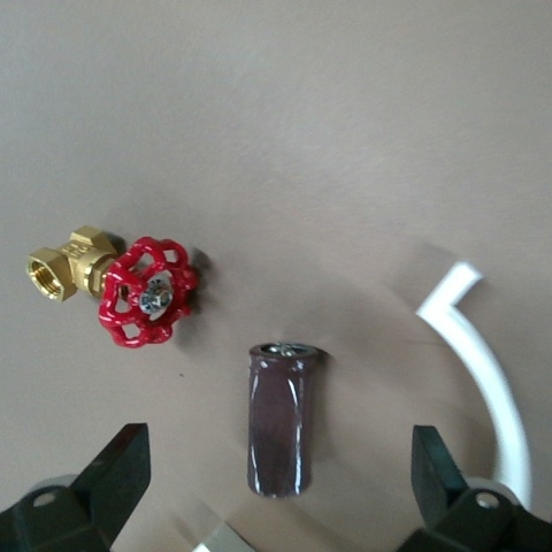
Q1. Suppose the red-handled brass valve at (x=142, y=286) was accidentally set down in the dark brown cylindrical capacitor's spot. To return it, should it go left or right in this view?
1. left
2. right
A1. 1.

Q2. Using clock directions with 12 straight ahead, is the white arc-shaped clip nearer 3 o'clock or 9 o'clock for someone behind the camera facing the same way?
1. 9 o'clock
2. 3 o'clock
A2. 2.

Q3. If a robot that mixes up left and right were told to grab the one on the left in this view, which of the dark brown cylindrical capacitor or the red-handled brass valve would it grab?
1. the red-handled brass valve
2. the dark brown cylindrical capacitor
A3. 2.

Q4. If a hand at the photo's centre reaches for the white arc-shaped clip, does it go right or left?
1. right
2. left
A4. 1.

